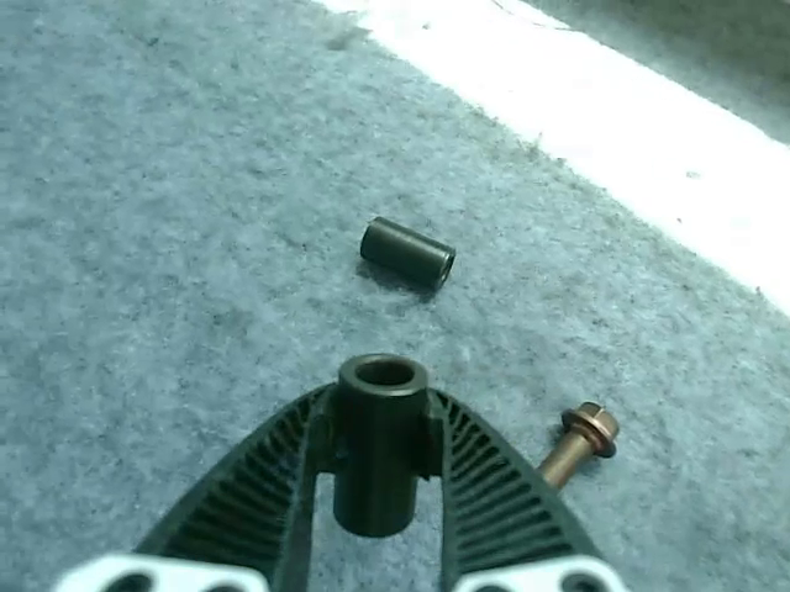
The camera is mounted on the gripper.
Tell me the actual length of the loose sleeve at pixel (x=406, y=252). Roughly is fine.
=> Around 4 centimeters long.
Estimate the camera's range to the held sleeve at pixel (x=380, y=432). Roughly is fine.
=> It's about 12 centimeters away.
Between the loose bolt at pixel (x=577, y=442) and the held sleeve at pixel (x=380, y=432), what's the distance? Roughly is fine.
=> About 9 centimeters, straight-line.
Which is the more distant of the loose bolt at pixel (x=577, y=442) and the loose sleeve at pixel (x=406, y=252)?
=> The loose sleeve is deeper.
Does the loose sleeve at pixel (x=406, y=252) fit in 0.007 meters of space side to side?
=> no
